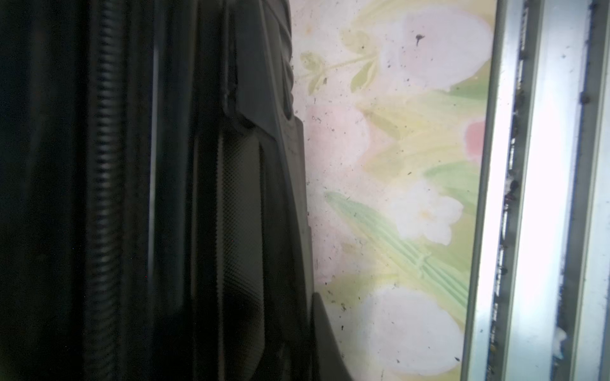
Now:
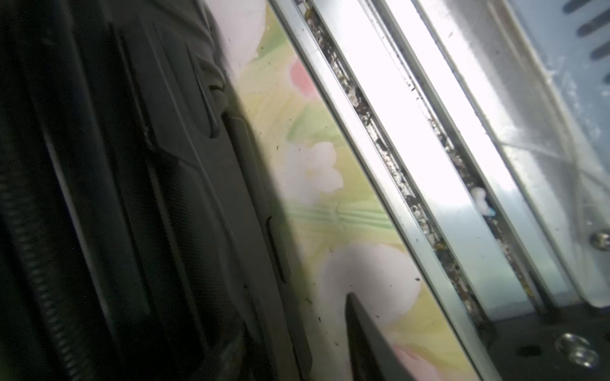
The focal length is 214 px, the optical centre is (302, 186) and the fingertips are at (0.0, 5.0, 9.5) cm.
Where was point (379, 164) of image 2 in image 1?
[492, 251]
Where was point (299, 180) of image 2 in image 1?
[409, 212]
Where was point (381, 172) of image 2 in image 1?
[487, 259]
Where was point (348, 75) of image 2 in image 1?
[513, 164]
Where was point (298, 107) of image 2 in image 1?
[455, 157]
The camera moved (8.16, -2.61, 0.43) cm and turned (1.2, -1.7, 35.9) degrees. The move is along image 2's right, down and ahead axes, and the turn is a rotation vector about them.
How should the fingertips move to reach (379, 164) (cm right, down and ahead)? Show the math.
Same point in image 1: (492, 251)
Lens distortion: small
With the camera's turn undone = (492, 251) rotated by (-1.2, 1.7, -35.9) degrees = (507, 128)
Shift in x = 507 − 379 = 128 px
Pixels from centre = 507 − 302 = 205 px
Depth = (focal length × move right − pixels from centre × move ahead) ÷ shift = (214 × 8.16 − 205 × 0.43) ÷ 128 = (1746.24 − 88.15) ÷ 128 = 1658.09 ÷ 128 = 13.0 cm
Right of the camera = (x − centre x) × depth ÷ focal length = (379 − 302) × 13.0 ÷ 214 = 4.7 cm
Down from the camera = (y − centre y) × depth ÷ focal length = (164 − 186) × 13.0 ÷ 214 = -1.3 cm
Offset = (right, down, depth) − fingertips = (4.7, -1.3, 13.0) − (0.0, 5.0, 9.5) = (4.7, -6.3, 3.5) cm
Between the fingers? no
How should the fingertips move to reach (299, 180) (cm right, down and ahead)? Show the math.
Same point in image 1: (409, 212)
Lens distortion: small
With the camera's turn undone = (409, 212) rotated by (-1.2, 1.7, -35.9) degrees = (413, 146)
Shift in x = 413 − 299 = 114 px
Pixels from centre = 413 − 302 = 111 px
Depth = (focal length × move right − pixels from centre × move ahead) ÷ shift = (214 × 8.16 − 111 × 0.43) ÷ 114 = (1746.24 − 47.73) ÷ 114 = 1698.51 ÷ 114 = 14.9 cm
Right of the camera = (x − centre x) × depth ÷ focal length = (299 − 302) × 14.9 ÷ 214 = -0.2 cm
Down from the camera = (y − centre y) × depth ÷ focal length = (180 − 186) × 14.9 ÷ 214 = -0.4 cm
Offset = (right, down, depth) − fingertips = (-0.2, -0.4, 14.9) − (0.0, 5.0, 9.5) = (-0.2, -5.4, 5.4) cm
Between the fingers? no
